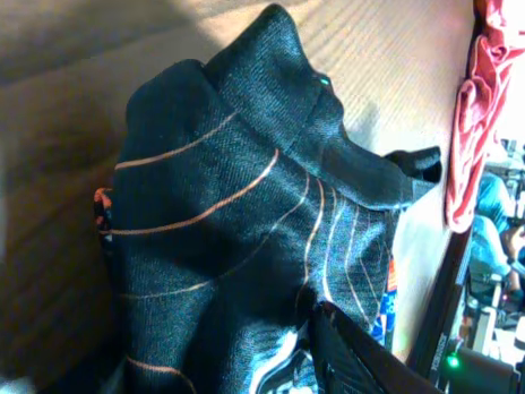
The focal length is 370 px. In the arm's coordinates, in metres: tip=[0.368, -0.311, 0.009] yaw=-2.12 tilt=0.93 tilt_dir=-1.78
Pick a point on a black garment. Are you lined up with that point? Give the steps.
Black garment: pixel (251, 206)
Where the gripper would land, going straight down: (234, 321)
Error right in the image ≈ -0.012 m, ignoring height (the point only appears right of the landing spot because of the viewpoint)
Error up in the image ≈ 0.036 m
Image right, in the arm's axes = (cos(yaw), sin(yaw)) = (cos(-2.12), sin(-2.12)) = (-0.522, -0.853)
Image up, in the arm's axes = (-sin(yaw), cos(yaw)) = (0.853, -0.522)
Move = error right · image right + error up · image up = -0.012 · (-0.522, -0.853) + 0.036 · (0.853, -0.522) = (0.037, -0.009) m
Goal = tip + move = (0.368, -0.311) + (0.037, -0.009) = (0.405, -0.320) m
Distance to move = √(0.037² + (-0.009)²) = 0.038 m
Lined up (within 0.02 m)? 0.038 ≥ 0.02, so no
